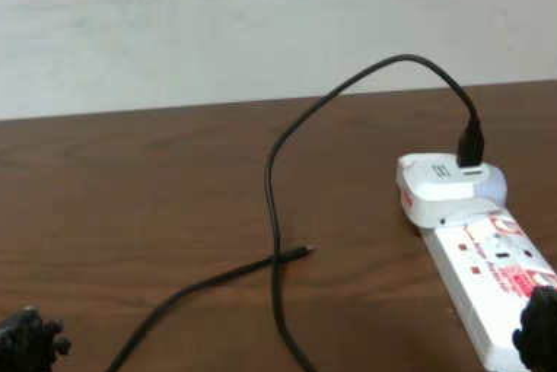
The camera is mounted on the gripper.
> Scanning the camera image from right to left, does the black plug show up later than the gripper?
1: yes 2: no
2: no
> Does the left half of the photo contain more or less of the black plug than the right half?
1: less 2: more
1: less
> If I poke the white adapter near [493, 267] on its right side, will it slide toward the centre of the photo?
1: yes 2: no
1: yes
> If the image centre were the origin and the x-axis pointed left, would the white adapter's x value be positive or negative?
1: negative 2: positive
1: negative
